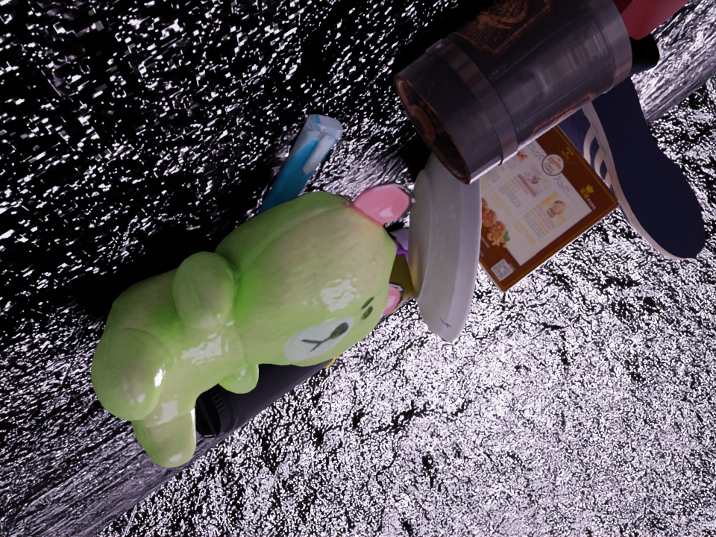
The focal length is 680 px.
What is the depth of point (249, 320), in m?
0.361
